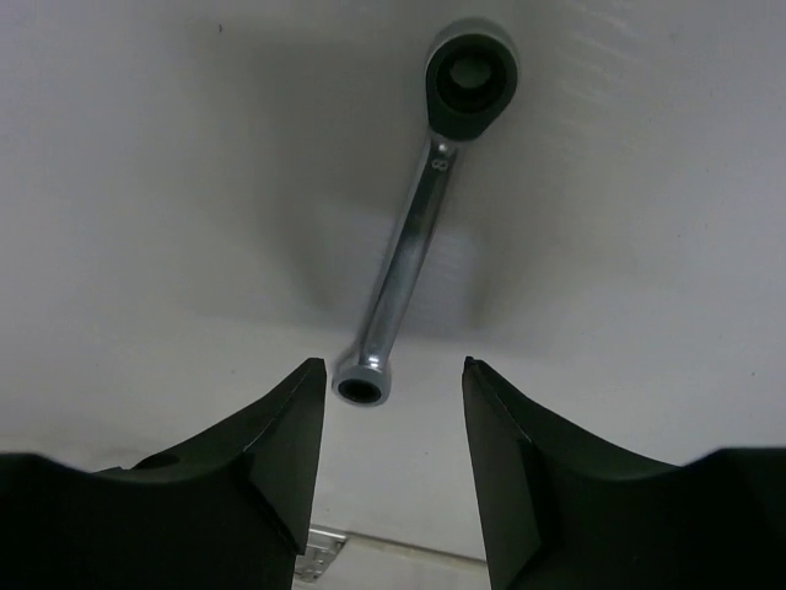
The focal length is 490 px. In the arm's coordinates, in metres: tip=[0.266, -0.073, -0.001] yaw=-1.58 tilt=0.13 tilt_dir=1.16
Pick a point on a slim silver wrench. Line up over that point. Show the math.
Slim silver wrench: at (414, 234)
Spot straight below the gripper: (398, 337)
Error right in the image ≈ 0.005 m
Error up in the image ≈ 0.044 m
Image right, in the arm's axes = (cos(yaw), sin(yaw)) = (cos(-1.58), sin(-1.58)) = (-0.009, -1.000)
Image up, in the arm's axes = (-sin(yaw), cos(yaw)) = (1.000, -0.009)
Move = error right × image right + error up × image up = 0.005 × (-0.009, -1.000) + 0.044 × (1.000, -0.009) = (0.044, -0.005) m
New position = tip + move = (0.266, -0.073) + (0.044, -0.005) = (0.310, -0.078) m
Length of the move = √(0.044² + (-0.005)²) = 0.044 m
Lined up before moving (within 0.02 m)? 0.044 ≥ 0.02, so no
